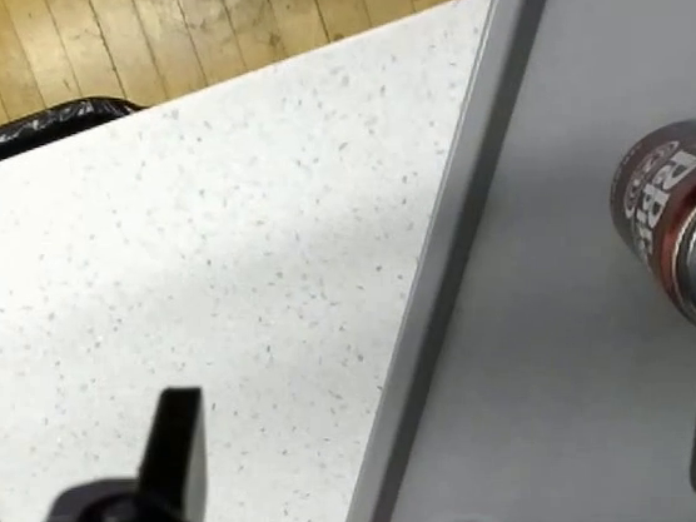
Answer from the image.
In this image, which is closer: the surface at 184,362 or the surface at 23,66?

The surface at 184,362.

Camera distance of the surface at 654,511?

39.7 cm.

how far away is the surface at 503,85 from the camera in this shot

35.5 cm.

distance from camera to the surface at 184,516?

12.4 cm.

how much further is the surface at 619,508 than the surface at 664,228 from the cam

11.6 cm.

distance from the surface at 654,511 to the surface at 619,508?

1.4 cm.

